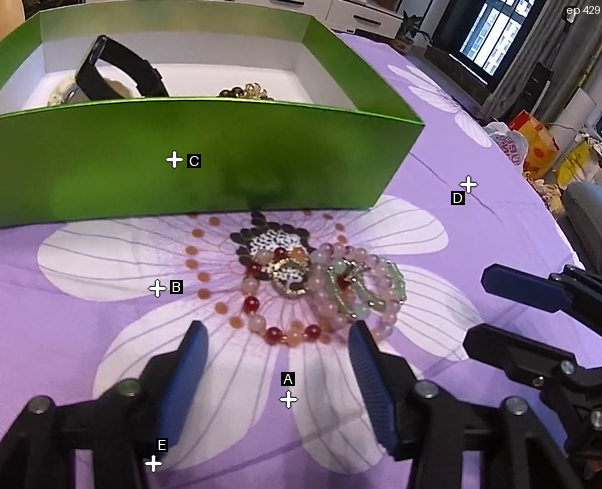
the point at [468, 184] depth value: 298 millimeters.
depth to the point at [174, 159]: 136 millimeters.
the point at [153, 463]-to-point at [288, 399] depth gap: 35 millimeters.
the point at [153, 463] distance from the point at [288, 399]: 65 millimeters.
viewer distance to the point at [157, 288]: 140 millimeters.
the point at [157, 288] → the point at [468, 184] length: 301 millimeters.
